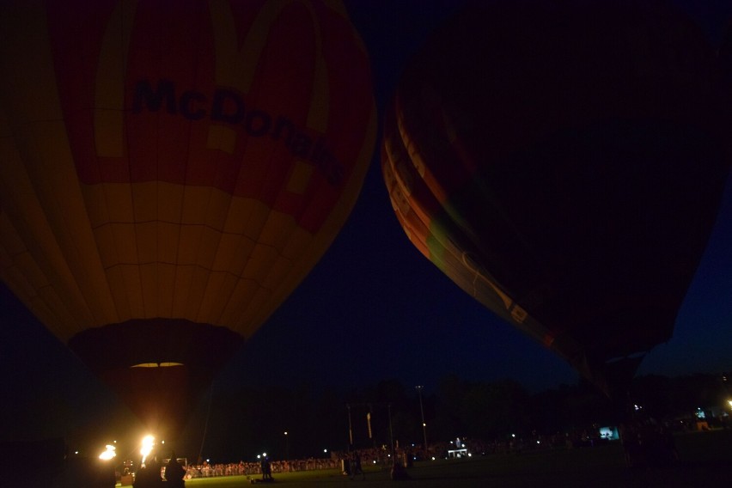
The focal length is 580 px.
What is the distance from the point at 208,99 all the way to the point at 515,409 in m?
51.5

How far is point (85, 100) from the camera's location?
24.0 ft

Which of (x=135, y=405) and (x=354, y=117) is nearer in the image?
(x=135, y=405)

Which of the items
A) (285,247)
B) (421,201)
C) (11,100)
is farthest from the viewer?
(421,201)

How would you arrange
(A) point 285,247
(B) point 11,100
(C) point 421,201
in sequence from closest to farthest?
1. (B) point 11,100
2. (A) point 285,247
3. (C) point 421,201

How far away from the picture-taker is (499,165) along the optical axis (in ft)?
31.9

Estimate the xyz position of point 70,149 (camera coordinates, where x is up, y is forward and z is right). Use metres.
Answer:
(1.22, 7.41, -3.80)

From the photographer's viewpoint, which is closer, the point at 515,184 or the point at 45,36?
the point at 45,36

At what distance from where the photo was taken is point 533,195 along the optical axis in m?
9.44

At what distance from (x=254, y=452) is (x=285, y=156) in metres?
52.7

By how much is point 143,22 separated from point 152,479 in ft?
19.7

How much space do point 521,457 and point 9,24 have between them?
20229 mm

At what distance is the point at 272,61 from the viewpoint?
328 inches

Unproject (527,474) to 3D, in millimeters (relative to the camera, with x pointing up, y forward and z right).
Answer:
(-4271, 10672, 2983)

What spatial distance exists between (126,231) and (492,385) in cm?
5117

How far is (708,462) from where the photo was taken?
9.66 metres

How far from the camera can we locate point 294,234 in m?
9.14

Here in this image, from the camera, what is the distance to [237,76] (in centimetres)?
793

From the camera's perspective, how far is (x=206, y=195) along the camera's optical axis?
7.96 m

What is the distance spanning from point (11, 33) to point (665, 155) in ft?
30.8

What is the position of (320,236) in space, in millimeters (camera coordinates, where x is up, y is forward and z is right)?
(124, 9797, -781)

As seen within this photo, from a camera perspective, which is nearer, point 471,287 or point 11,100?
point 11,100

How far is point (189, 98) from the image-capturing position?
7.64m
